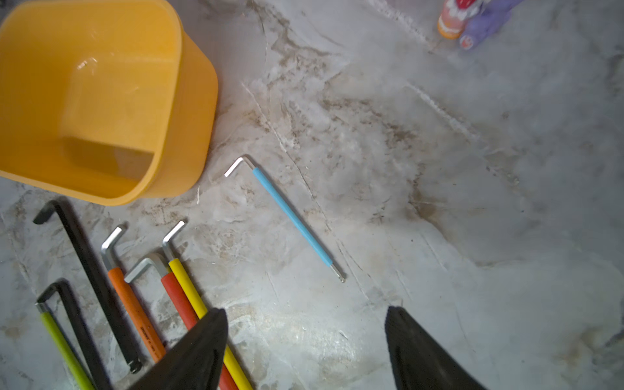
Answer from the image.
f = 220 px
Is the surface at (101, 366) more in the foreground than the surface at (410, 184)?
No
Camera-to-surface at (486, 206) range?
About 16.4cm
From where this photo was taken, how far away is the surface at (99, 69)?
About 27.3cm
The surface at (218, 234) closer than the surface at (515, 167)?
No
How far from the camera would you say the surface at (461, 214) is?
About 16.8cm
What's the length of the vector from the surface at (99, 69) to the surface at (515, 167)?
About 44.6cm
